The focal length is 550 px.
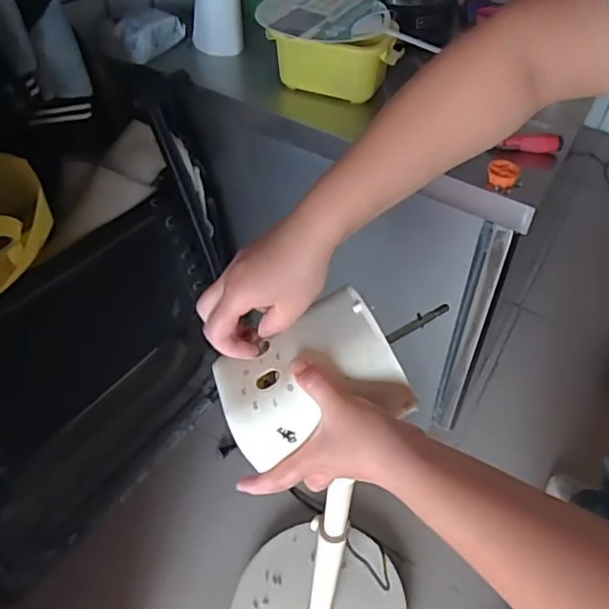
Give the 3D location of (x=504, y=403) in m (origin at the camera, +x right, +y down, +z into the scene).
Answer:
(0.622, 0.293, 1.667)

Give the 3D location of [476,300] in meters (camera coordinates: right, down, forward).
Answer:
(0.286, -0.011, 0.881)

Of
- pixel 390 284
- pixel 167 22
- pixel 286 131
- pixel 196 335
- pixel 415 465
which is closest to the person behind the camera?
pixel 415 465

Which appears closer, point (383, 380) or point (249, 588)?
point (383, 380)

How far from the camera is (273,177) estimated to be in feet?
3.120

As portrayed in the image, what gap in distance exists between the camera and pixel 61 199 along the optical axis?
920 mm

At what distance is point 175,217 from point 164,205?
1.10 inches

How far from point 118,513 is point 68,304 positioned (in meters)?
0.564

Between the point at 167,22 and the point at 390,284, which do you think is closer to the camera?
the point at 167,22

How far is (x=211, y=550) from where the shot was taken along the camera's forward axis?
1.277m

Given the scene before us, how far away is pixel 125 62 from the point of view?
93.5 cm

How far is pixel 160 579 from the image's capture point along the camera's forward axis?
4.026 feet

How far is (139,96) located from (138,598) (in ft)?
3.124

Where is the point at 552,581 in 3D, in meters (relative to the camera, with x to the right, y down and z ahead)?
(0.140, 0.151, 0.311)

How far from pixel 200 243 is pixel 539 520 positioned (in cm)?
79.1

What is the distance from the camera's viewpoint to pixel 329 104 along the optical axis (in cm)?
86.2

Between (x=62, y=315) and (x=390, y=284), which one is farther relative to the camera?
(x=390, y=284)

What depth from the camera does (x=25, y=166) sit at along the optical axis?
0.743 m

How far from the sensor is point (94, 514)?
4.177 ft

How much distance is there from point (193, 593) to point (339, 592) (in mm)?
316

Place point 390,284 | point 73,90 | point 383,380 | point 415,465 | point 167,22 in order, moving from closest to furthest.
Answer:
point 415,465, point 383,380, point 73,90, point 167,22, point 390,284

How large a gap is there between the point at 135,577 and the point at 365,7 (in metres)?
1.171

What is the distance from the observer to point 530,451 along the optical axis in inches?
66.13
